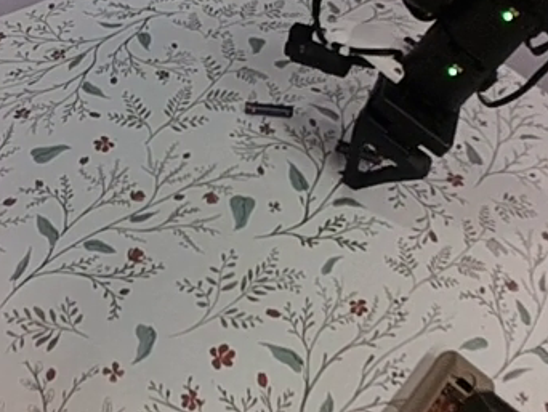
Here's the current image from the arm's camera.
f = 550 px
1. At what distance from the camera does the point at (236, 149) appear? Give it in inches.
17.9 in
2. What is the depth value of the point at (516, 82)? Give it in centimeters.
63.8 cm
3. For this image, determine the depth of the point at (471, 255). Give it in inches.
17.2 in
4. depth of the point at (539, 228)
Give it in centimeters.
47.4 cm
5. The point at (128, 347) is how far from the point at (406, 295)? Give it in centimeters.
20.2 cm
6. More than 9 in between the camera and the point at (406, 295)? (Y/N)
Y
